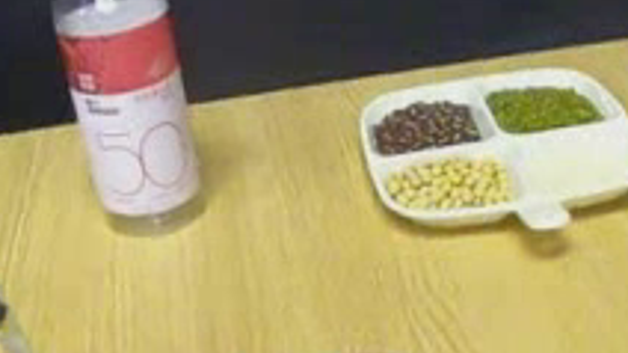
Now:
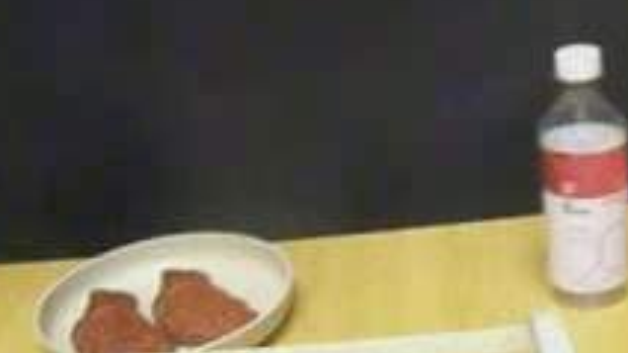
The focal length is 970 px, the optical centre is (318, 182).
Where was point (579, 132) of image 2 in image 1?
[101, 9]
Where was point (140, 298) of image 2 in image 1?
out of view
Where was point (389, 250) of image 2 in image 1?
out of view
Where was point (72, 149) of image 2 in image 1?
out of view
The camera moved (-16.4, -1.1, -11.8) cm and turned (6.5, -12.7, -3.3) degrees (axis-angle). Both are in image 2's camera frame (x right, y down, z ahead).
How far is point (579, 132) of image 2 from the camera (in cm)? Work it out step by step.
Same point in image 1: (101, 9)
Lens distortion: too large to triangulate
Depth ≈ 58.6 cm
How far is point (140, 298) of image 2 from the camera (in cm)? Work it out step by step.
Same point in image 1: out of view, so can't triangulate
Depth ≈ 71.9 cm
